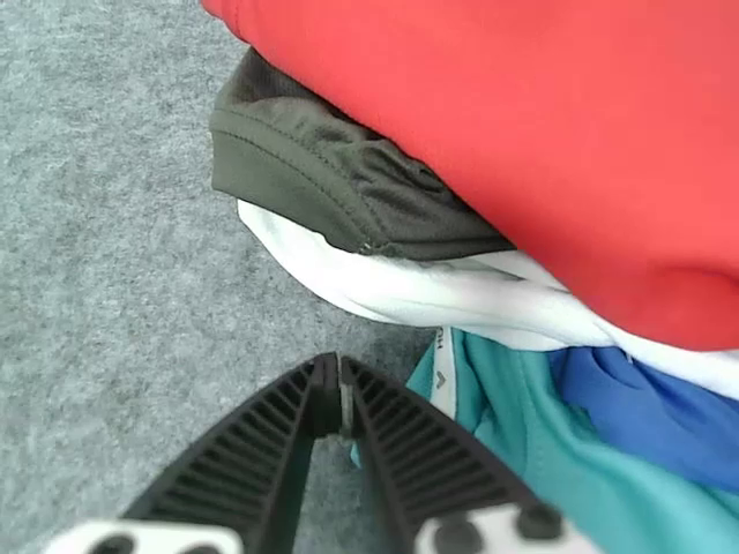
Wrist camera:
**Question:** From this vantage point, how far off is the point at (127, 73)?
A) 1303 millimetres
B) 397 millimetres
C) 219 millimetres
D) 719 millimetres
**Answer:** C

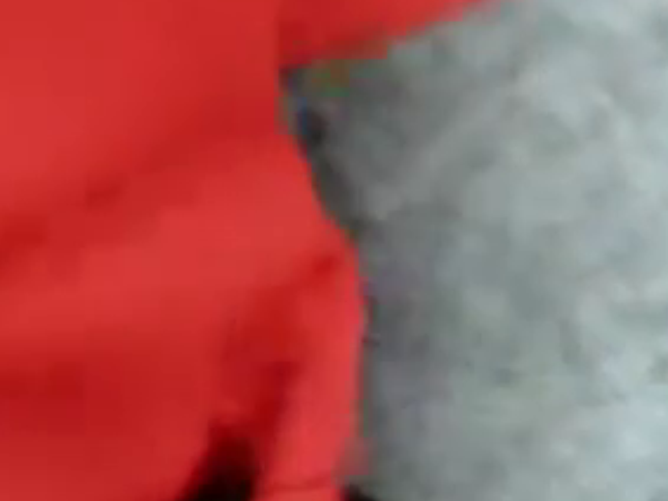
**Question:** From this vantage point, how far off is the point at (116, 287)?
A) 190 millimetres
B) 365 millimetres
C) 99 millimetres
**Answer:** C

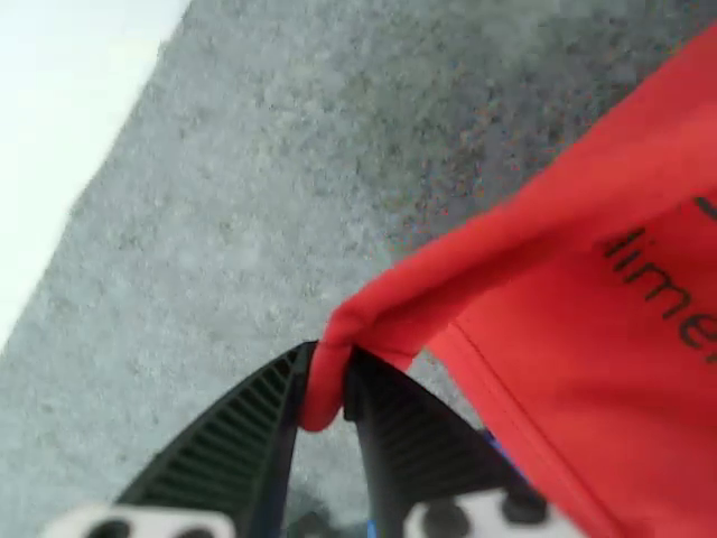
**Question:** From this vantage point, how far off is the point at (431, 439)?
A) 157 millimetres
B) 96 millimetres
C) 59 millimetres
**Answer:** B

